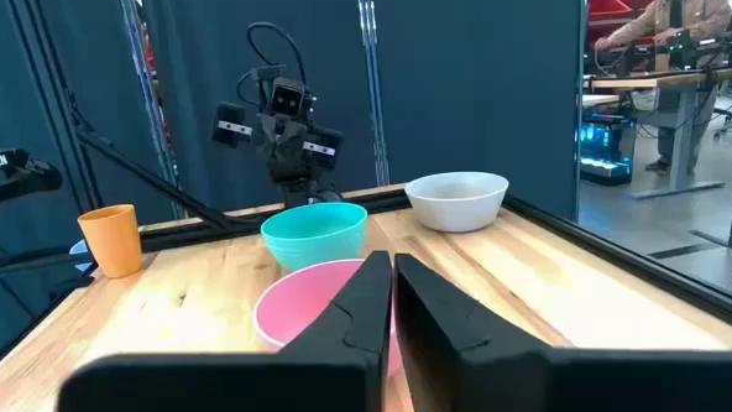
[request] What depth does the camera see point (83, 85) at (metres)?
[reply] Roughly 1.44 meters from the viewpoint.
[request] I'd like to know how much farther point (162, 77) is than point (639, 265) from where the camera is. In metres, please.
[reply] Depth difference is 1.00 meters.
[request] How far is point (52, 387) from me, looking through this camera (metres)?
[reply] About 0.38 meters from the camera.
[request] What's the camera depth reading for point (48, 227) (metres)?
[reply] I'd say 1.54 meters.
